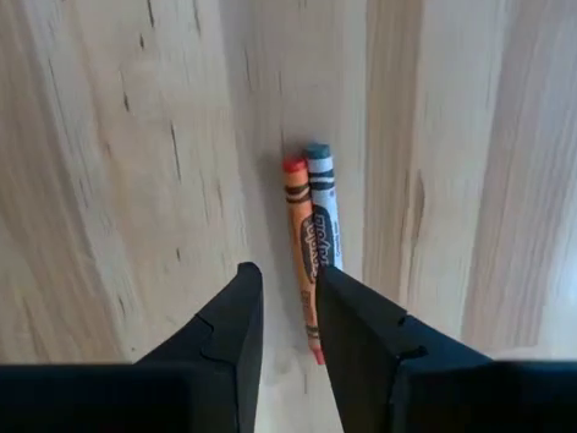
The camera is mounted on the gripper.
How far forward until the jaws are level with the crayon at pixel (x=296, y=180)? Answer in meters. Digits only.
0.034

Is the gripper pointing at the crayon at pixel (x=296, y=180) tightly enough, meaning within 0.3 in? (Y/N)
N

